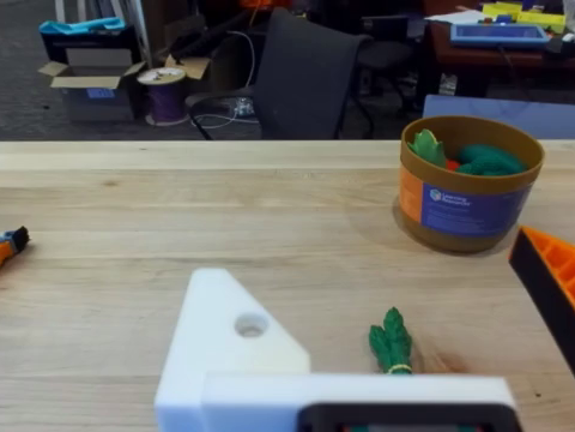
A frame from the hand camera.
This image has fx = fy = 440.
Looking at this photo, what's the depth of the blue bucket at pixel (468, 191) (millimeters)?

388 mm

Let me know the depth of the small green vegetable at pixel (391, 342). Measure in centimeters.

32.9 cm

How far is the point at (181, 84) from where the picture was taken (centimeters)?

292.9 cm

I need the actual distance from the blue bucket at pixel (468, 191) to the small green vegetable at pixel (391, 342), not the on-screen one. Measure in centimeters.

15.8 cm

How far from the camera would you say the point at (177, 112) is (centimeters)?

298.4 cm

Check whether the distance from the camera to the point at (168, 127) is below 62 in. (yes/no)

no

